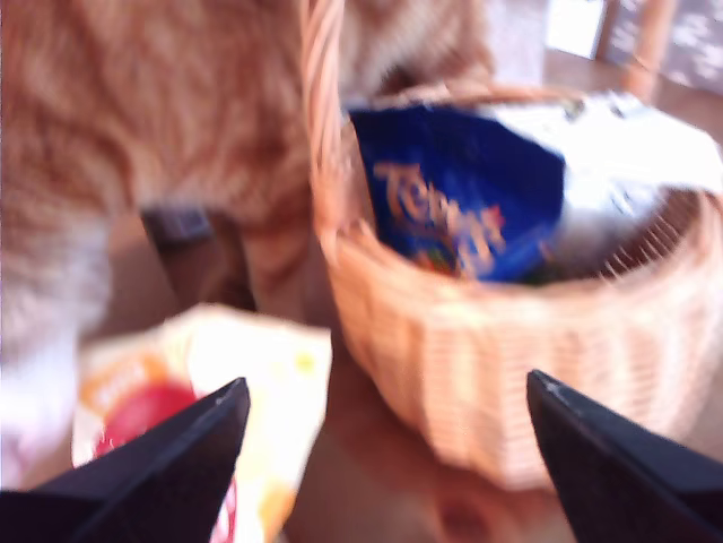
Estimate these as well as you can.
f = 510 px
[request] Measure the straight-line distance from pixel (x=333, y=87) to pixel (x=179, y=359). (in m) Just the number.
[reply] 0.126
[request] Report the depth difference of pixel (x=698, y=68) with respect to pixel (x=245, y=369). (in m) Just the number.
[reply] 0.343
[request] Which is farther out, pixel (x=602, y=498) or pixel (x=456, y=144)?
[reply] pixel (x=456, y=144)
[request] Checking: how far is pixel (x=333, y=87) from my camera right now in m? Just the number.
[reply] 0.201
